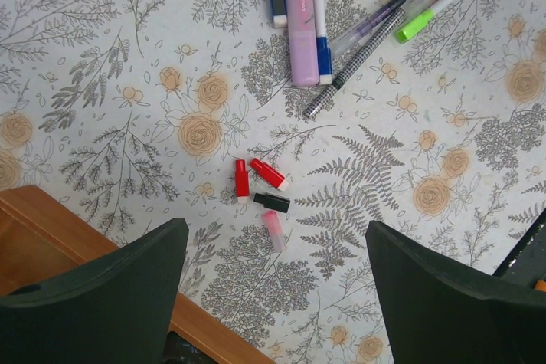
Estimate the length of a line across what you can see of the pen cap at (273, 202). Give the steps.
Physical span ≈ 3.4 cm
Edges: (254, 197), (288, 206)
Span in pixels = √((288 − 254)² + (206 − 197)²) = 35 px
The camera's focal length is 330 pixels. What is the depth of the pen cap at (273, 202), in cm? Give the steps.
Depth = focal length × physical span / span in pixels = 330 × 3.4 / 35 = 32.1 cm
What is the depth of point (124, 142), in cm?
29.9
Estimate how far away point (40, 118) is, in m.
0.29
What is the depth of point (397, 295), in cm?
11.1
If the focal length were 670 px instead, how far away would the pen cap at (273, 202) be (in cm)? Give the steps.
Depth = focal length × physical span / span in pixels = 670 × 3.4 / 35 = 65.1 cm
